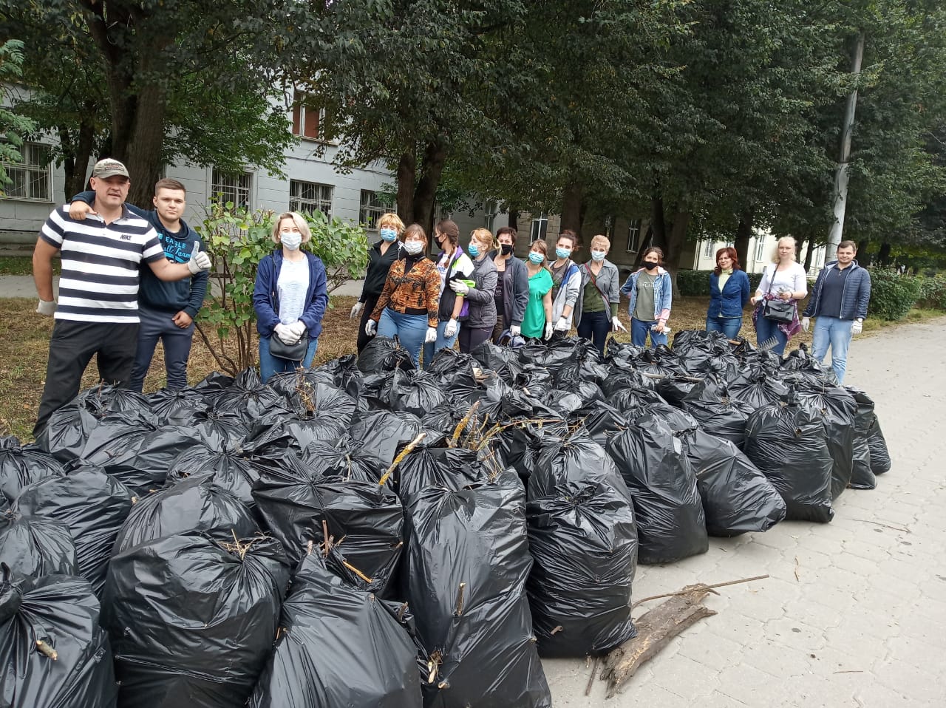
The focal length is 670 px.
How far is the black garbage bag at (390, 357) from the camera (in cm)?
466.4
